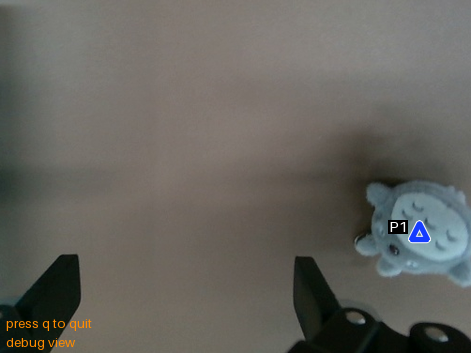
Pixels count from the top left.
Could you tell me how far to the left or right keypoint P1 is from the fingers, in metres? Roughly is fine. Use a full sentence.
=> The sideways correction needed to align the end effector with keypoint P1 is 0.21 metres to the right.
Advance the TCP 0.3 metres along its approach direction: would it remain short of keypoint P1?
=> No.
